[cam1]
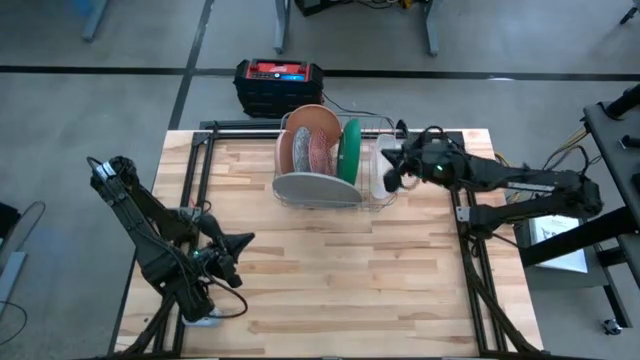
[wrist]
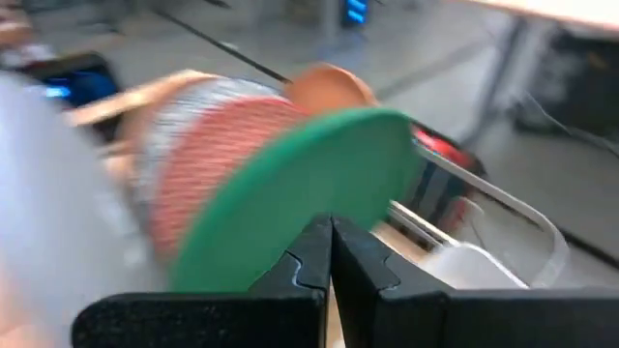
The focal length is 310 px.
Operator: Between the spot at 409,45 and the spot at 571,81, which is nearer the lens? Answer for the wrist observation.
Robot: the spot at 571,81
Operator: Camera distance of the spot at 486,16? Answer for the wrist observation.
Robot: 3.75 meters
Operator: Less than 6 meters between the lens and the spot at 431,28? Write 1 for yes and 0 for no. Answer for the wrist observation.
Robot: 1
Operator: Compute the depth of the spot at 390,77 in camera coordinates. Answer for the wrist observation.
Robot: 2.66 meters
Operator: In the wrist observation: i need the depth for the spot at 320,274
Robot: 0.06 meters
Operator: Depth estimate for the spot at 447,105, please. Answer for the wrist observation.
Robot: 2.28 meters
